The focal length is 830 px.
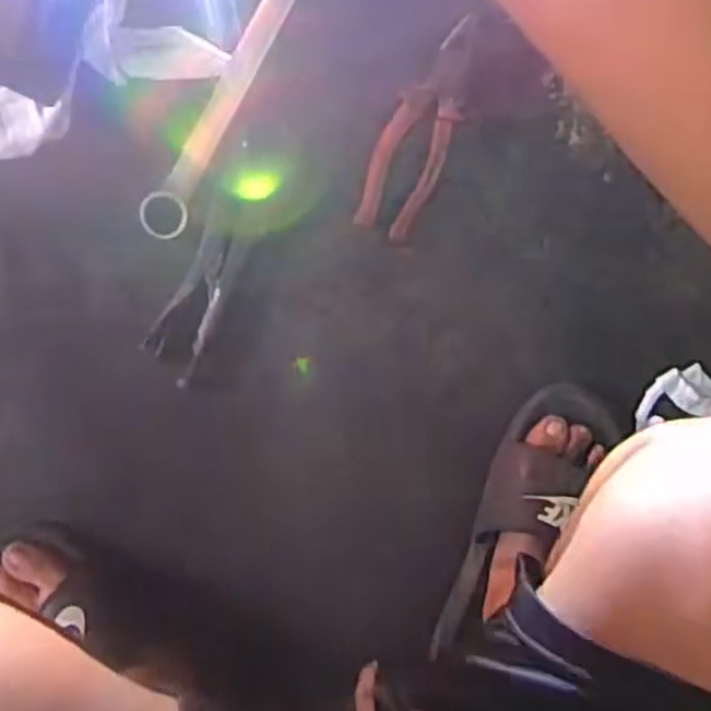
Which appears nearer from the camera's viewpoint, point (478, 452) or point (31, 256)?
point (31, 256)

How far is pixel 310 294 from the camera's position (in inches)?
28.40

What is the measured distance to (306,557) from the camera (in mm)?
728

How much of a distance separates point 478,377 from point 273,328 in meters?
0.195

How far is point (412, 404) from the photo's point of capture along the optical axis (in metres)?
0.754

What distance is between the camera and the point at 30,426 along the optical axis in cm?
70.0

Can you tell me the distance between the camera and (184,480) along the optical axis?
2.298 feet

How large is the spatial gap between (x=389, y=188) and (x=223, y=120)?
15.0 cm

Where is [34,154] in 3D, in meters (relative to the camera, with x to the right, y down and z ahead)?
(-0.260, -0.163, 0.675)

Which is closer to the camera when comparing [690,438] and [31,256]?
[690,438]

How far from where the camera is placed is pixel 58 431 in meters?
0.700

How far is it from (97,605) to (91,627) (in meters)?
0.018

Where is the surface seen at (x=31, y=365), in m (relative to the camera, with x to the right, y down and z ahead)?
(-0.271, 0.008, 0.697)

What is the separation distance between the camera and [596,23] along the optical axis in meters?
0.285

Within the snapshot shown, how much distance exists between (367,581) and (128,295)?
0.324 m

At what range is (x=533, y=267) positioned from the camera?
75.2 cm

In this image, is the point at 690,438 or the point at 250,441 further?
the point at 250,441

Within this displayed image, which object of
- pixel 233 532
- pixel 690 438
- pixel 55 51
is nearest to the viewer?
pixel 690 438

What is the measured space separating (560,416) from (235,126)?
0.375m

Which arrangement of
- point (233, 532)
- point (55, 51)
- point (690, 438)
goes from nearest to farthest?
point (690, 438), point (55, 51), point (233, 532)

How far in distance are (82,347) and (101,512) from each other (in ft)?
0.457

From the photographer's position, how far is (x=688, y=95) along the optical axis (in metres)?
0.272

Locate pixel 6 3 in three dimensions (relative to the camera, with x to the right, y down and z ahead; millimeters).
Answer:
(-237, -239, 566)
